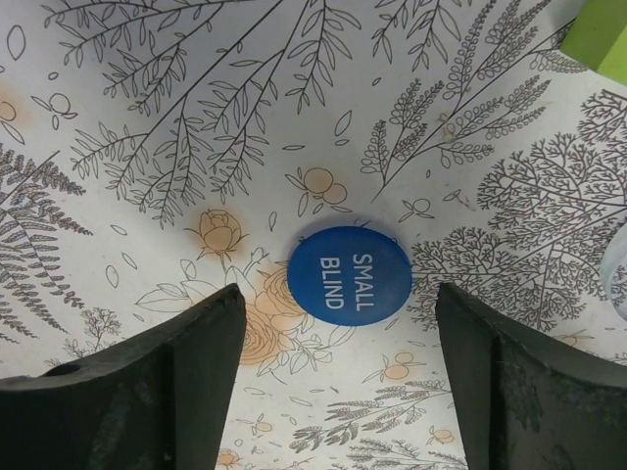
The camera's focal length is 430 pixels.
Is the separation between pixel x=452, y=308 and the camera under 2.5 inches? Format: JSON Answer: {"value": false}
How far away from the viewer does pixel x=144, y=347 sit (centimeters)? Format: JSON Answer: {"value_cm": 9.1}
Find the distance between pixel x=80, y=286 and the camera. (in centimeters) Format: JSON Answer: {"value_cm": 18.8}
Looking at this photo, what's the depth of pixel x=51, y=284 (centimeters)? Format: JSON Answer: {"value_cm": 18.9}
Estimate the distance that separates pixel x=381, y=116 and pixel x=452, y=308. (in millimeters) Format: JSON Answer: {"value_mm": 62}
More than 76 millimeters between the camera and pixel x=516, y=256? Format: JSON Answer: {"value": true}
